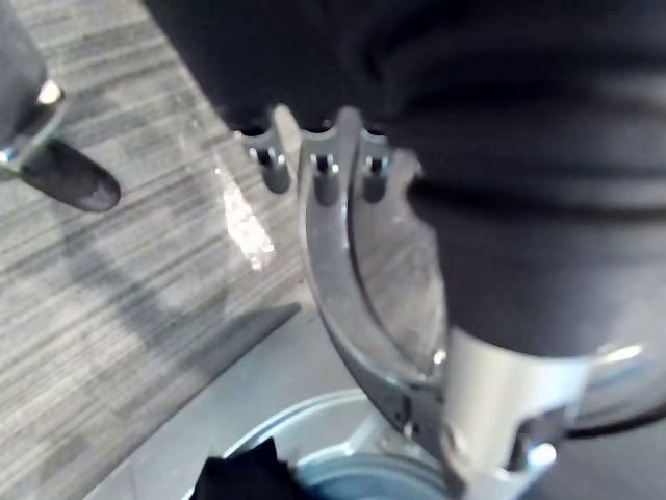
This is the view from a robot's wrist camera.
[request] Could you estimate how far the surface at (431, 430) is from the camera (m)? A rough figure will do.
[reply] About 0.31 m from the camera.
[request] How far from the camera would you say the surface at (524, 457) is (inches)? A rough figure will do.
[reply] Estimated at 3 in.
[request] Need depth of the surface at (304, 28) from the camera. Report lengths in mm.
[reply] Looks like 63 mm.
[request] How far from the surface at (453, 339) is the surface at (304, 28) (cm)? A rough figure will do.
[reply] Estimated: 7 cm.
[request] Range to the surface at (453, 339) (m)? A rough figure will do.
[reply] About 0.07 m from the camera.
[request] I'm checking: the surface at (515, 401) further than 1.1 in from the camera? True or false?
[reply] True
